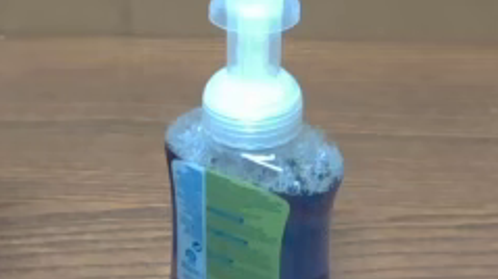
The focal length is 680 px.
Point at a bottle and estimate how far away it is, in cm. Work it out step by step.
Location: (255, 163)
Opposite edges: (167, 157), (340, 157)
Span in pixels = 340 - 167 = 173 px
Physical span ~ 7.5 cm
Distance from the camera = focal length * physical span / span in pixels = 680 * 7.5 / 173 = 29.5 cm
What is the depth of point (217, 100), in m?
0.279
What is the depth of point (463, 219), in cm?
40.0
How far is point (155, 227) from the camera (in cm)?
39.2
